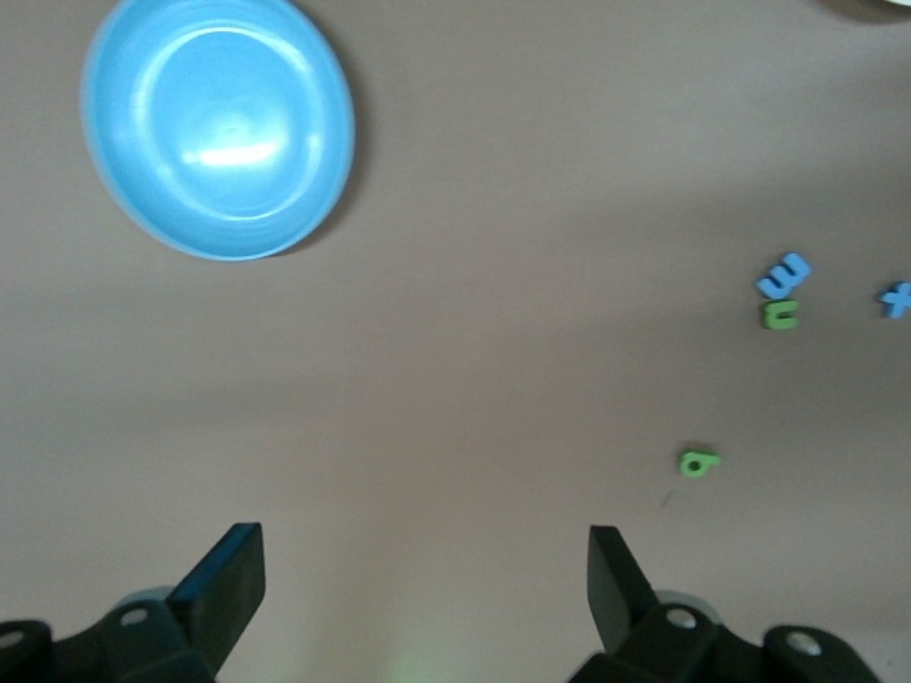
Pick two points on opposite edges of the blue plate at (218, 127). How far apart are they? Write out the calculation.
True span ≈ 20.2 cm
Opposite edges: (84, 130), (353, 130)
Span in pixels = 353 − 84 = 269 px
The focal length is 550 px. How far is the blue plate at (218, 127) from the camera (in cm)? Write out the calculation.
Distance from the camera = focal length × true span / span in pixels = 550 × 20.2 / 269 = 41.3 cm
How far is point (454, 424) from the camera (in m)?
0.50
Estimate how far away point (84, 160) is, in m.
0.44
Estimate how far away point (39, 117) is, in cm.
43.1
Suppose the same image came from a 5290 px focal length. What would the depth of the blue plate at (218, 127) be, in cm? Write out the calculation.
Distance from the camera = focal length × true span / span in pixels = 5290 × 20.2 / 269 = 397.2 cm
